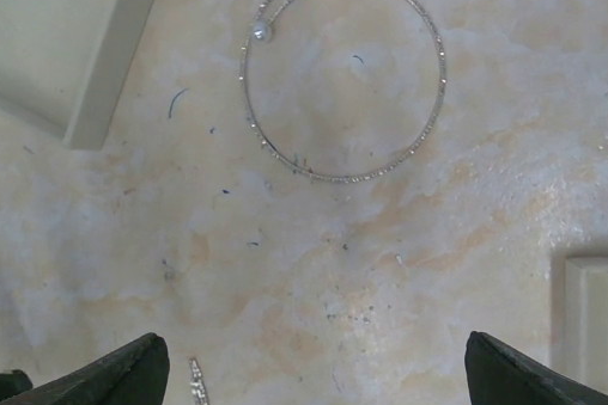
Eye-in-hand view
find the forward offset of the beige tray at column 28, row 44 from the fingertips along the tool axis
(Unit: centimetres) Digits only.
22.2
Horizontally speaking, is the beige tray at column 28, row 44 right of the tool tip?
no
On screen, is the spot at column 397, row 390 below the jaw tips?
yes
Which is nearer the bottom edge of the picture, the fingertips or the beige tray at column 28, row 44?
the fingertips
